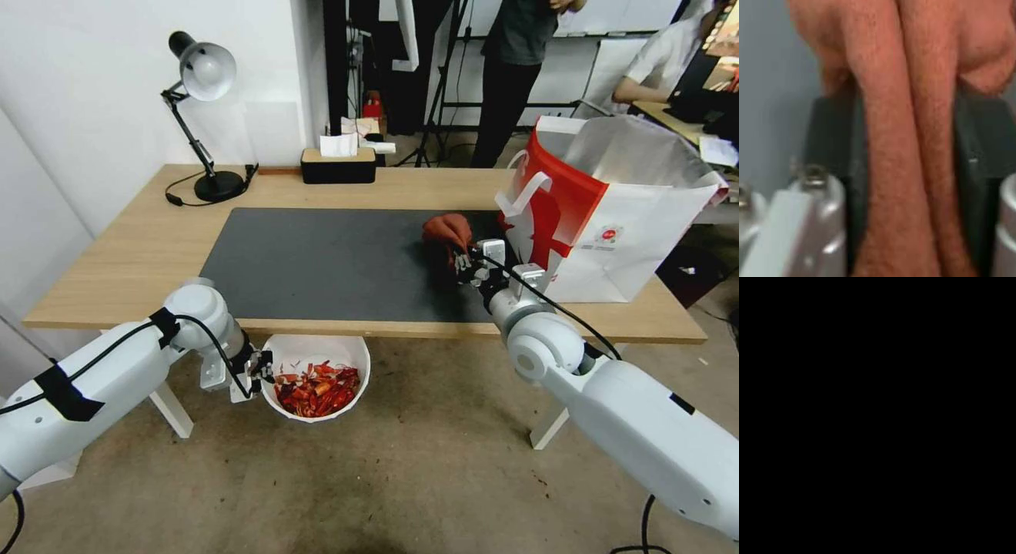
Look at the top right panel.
Let me know whether point (897, 4) is farther from the camera than 0.24 meters.
Answer: nope
Which is at less depth: point (754, 126) or point (971, 25)?
Answer: point (971, 25)
which of point (905, 35) and point (758, 132) does the camera see from farther away
Answer: point (758, 132)
